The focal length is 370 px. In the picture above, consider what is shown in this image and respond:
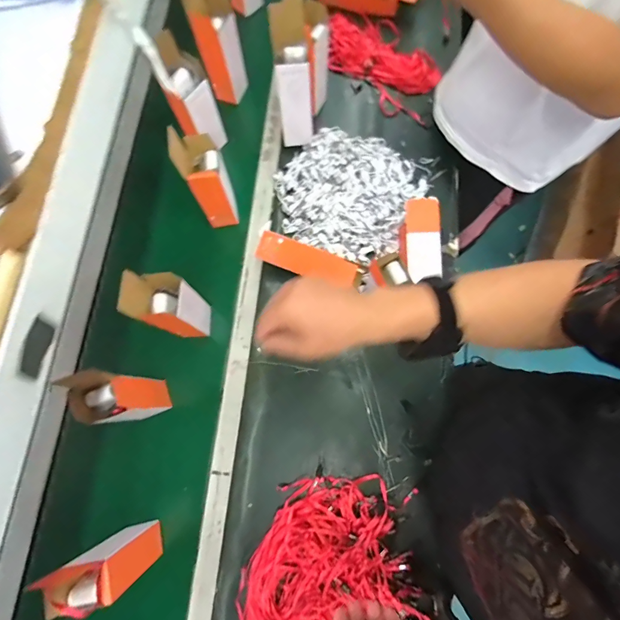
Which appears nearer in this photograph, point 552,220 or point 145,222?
point 145,222

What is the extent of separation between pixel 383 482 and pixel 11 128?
688 millimetres

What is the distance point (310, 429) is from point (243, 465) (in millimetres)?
147

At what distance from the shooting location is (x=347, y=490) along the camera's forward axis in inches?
26.22

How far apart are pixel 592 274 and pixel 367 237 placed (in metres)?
0.468

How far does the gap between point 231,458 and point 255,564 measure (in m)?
0.180

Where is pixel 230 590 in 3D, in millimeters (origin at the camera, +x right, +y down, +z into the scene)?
(-137, 483, 630)

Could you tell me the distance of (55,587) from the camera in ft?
1.530

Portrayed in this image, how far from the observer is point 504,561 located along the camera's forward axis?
0.297 meters

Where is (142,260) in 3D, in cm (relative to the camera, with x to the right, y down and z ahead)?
(-35.9, -10.7, 78.5)

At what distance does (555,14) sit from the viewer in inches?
16.07

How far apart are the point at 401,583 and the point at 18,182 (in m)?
0.747

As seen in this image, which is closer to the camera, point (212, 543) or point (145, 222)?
point (212, 543)

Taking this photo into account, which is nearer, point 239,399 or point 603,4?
point 603,4

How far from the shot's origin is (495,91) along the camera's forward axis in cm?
63.6

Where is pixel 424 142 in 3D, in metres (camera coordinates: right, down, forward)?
(0.265, -0.388, 0.845)

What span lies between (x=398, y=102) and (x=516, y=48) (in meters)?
0.456

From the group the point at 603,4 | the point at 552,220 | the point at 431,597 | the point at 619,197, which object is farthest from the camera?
the point at 552,220

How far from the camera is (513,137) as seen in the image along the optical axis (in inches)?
26.24

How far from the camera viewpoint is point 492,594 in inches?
12.33

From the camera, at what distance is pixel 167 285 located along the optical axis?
0.603 metres

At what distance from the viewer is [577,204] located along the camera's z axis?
105.8 centimetres

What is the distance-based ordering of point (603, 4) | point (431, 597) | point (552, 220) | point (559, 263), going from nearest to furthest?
point (559, 263) → point (603, 4) → point (431, 597) → point (552, 220)
